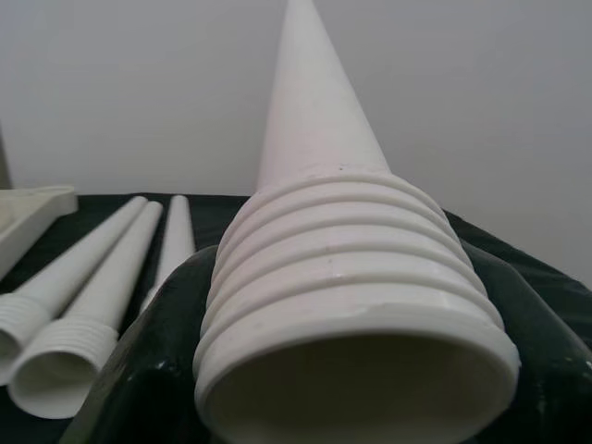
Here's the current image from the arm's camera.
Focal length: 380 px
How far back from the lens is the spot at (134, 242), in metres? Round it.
0.40
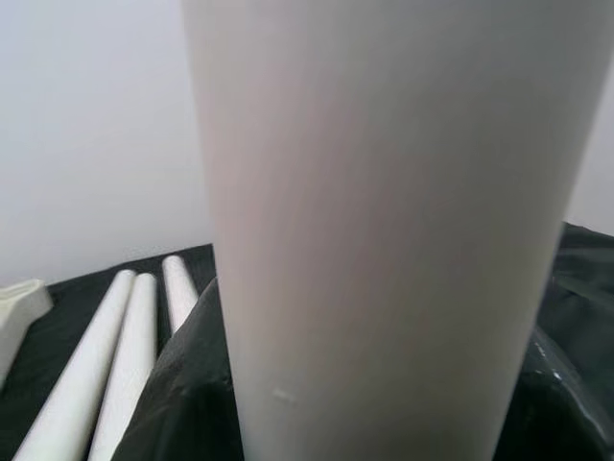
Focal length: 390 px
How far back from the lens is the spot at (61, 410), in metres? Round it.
0.25
